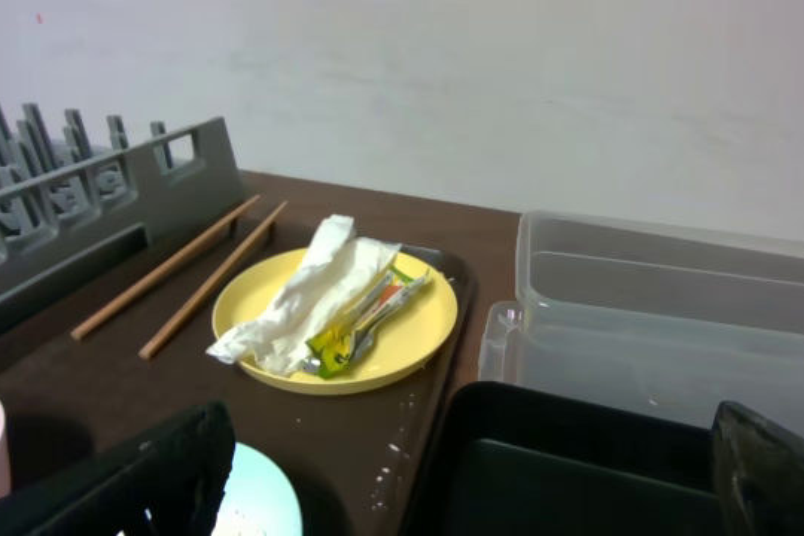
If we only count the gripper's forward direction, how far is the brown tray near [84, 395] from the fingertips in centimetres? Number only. 16.7
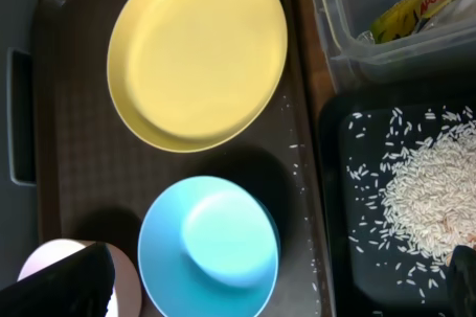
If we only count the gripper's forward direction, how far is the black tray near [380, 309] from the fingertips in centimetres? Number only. 11.6
